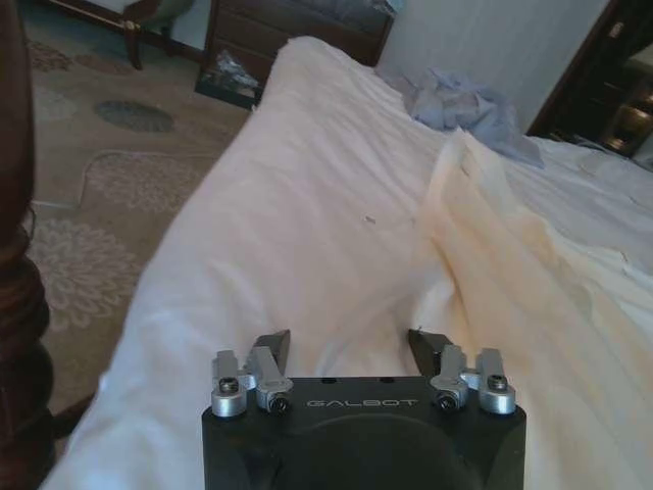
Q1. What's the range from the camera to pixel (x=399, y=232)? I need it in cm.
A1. Roughly 40.7 cm from the viewpoint.

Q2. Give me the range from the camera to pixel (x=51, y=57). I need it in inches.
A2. Depth: 84.2 in.

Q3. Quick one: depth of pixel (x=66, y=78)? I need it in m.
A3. Roughly 1.997 m.

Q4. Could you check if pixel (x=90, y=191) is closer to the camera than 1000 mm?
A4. No.

